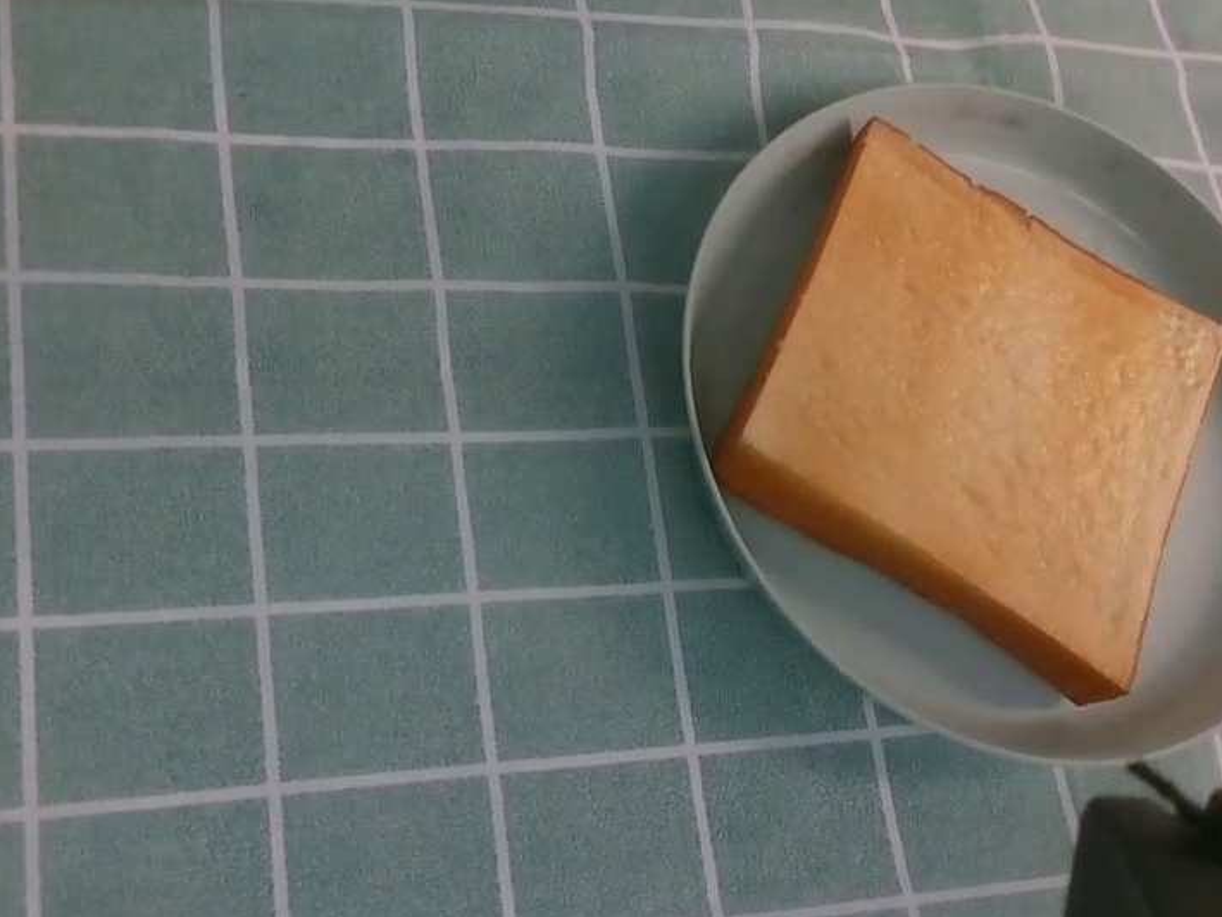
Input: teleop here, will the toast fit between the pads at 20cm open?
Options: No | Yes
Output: Yes
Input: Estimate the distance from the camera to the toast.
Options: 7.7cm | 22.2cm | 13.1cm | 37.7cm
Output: 37.7cm
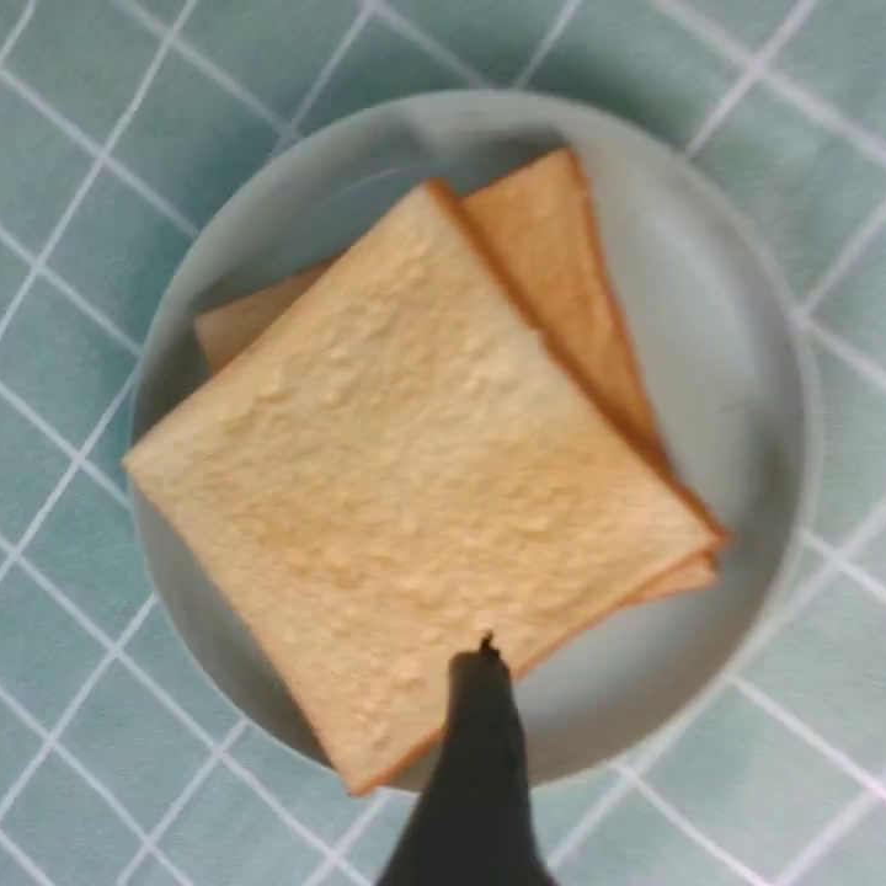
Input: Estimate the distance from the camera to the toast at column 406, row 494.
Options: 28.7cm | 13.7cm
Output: 28.7cm
